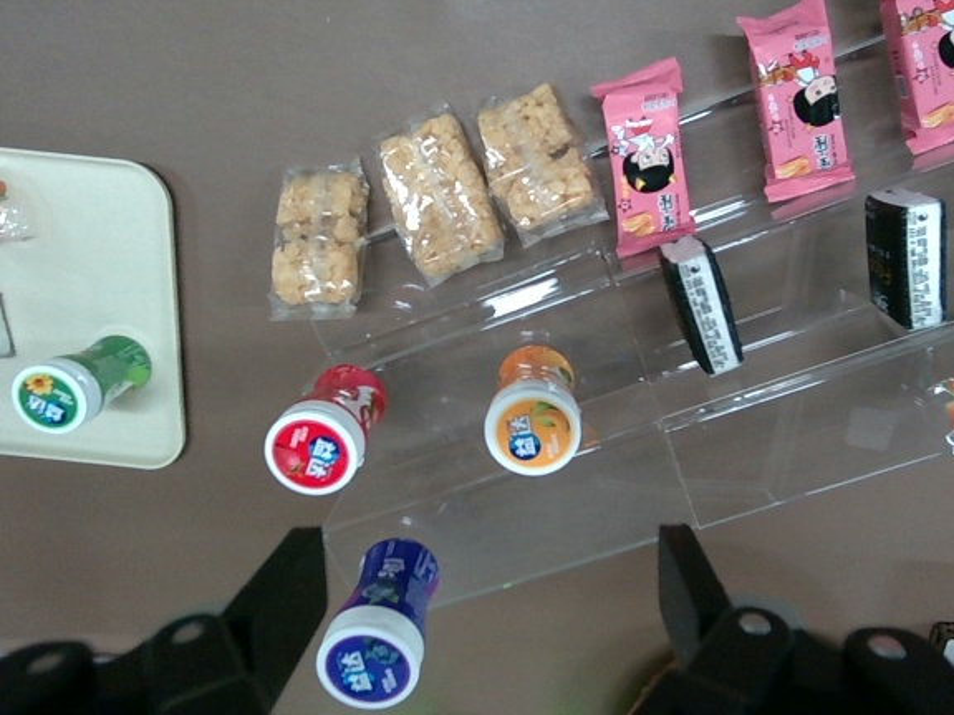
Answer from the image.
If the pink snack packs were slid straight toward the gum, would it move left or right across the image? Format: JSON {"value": "left"}
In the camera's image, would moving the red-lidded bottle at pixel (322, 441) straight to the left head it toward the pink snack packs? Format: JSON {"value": "no"}
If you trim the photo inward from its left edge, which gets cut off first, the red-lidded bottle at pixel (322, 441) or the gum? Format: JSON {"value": "the gum"}
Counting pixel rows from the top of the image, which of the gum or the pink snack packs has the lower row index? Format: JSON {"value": "the pink snack packs"}
